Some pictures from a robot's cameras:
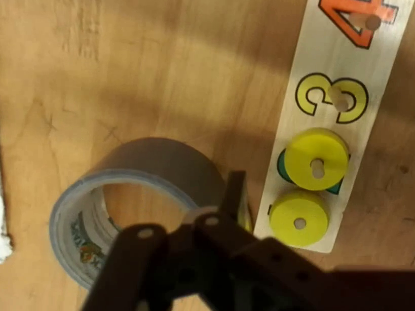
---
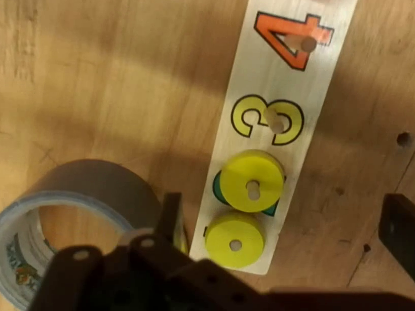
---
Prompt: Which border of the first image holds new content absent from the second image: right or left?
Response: Left.

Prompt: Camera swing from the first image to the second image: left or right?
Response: Right.

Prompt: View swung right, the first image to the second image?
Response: Yes.

